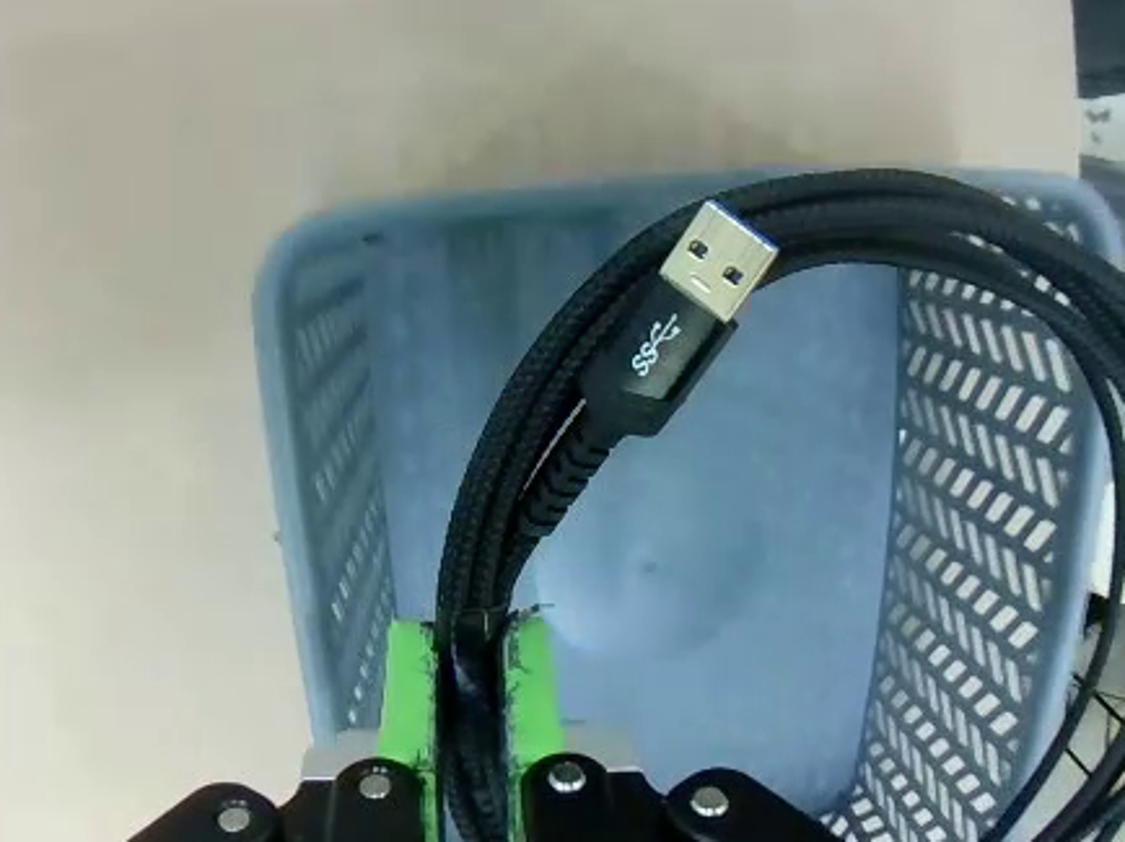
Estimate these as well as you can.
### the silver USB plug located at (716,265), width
1.1 centimeters

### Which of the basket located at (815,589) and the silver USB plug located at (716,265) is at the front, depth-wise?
the silver USB plug

